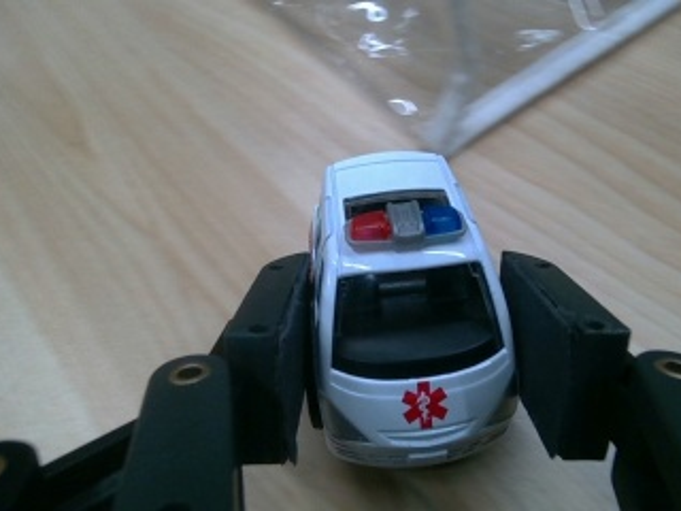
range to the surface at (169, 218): 0.15 m
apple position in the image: No apple in view
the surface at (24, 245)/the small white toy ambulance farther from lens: The surface at (24, 245)
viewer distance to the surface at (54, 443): 0.11 m
